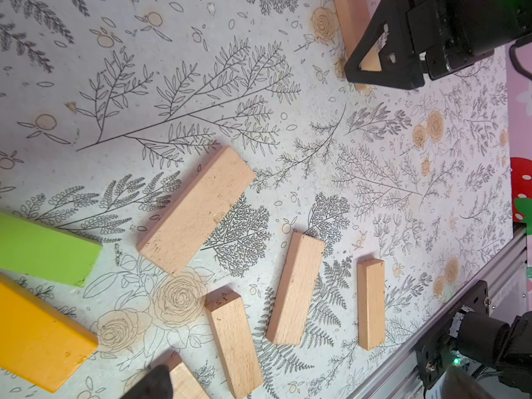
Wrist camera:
1. What about the yellow block at (7,326), within 20 cm of the jaw tips? (yes/no)
yes
2. Say whether the green block at (33,246) is less than 30 cm from the pincer tips. (yes/no)
yes
